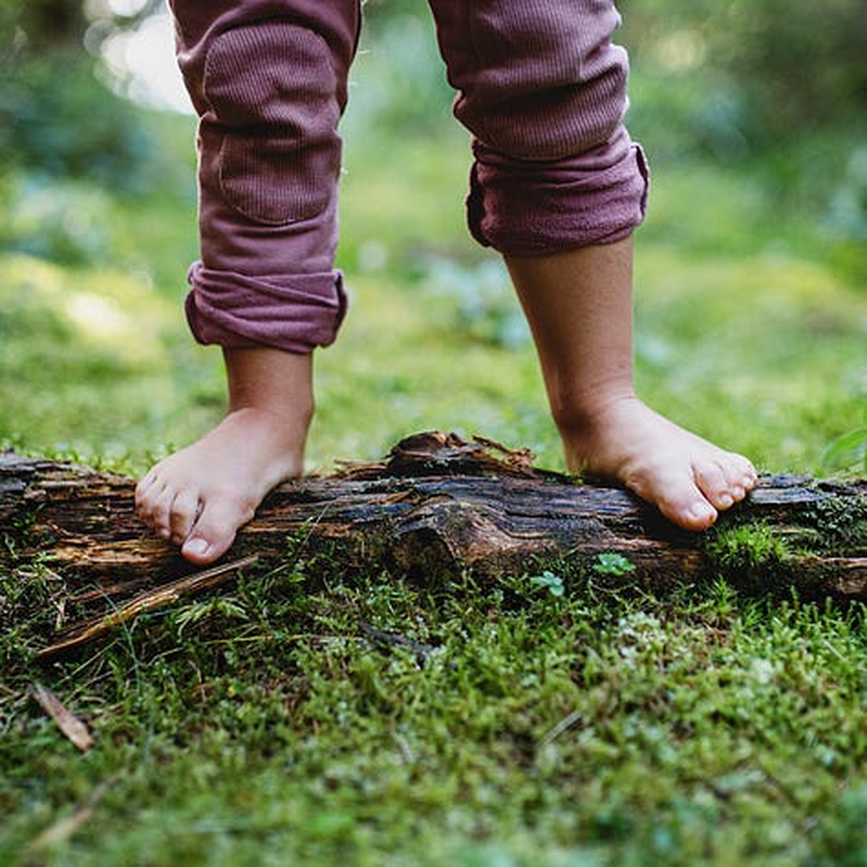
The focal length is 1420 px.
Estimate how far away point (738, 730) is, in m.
0.67
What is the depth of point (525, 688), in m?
0.70
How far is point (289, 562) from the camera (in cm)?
78.3
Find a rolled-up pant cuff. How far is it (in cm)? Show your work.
Pixel: (555, 202)
Edge pixels: (467, 209), (646, 194)
Size in pixels = √((646 - 467)² + (209 - 194)²) = 180 px
Real size ≈ 10.4 cm
Distance from the camera = focal length × real size / size in pixels = 1420 × 10.4 / 180 = 82.0 cm
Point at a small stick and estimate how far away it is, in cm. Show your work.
Pixel: (147, 604)
Edge pixels: (37, 653), (256, 555)
Size in pixels = √((256 - 37)² + (653 - 555)²) = 240 px
Real size ≈ 12.8 cm
Distance from the camera = focal length × real size / size in pixels = 1420 × 12.8 / 240 = 75.7 cm
